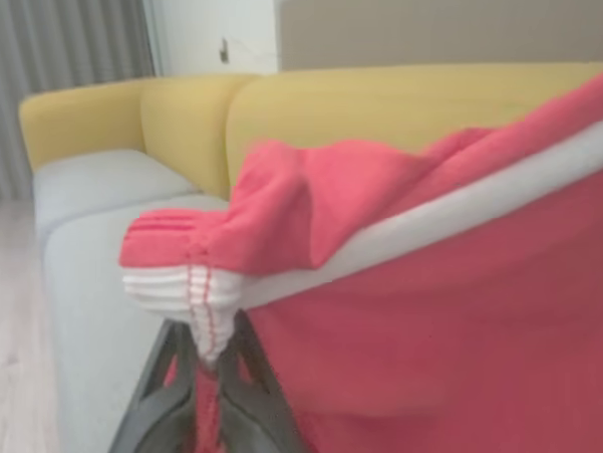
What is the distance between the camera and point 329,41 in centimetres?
154.1

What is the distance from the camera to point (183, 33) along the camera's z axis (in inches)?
103.33

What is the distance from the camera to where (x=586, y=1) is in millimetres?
899

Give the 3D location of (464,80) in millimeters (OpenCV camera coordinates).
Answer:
(239, -217, 826)

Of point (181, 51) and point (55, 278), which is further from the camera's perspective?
point (181, 51)

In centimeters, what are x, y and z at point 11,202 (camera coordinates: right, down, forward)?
(-189.9, -17.7, 299.2)

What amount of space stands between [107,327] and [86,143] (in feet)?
6.473

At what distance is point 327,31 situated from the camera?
154.0 centimetres

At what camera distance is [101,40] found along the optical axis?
3.167 m

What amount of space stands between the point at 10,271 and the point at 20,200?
1349 millimetres

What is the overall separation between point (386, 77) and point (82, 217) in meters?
0.891

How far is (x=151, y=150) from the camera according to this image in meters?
2.433

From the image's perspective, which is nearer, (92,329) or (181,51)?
(92,329)

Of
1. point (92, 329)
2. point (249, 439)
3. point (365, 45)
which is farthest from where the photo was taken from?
point (365, 45)

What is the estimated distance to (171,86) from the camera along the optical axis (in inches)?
82.58

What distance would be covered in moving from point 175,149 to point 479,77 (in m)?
1.425

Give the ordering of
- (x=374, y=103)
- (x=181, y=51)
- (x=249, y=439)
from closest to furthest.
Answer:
1. (x=249, y=439)
2. (x=374, y=103)
3. (x=181, y=51)

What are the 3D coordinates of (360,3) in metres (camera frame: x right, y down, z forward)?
(0.145, -0.574, 1.389)

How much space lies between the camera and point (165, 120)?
6.813ft

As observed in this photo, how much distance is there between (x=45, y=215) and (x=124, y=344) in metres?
1.015

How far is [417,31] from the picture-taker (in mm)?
1232

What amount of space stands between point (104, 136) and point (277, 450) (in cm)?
265.6

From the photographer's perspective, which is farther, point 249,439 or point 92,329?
point 92,329
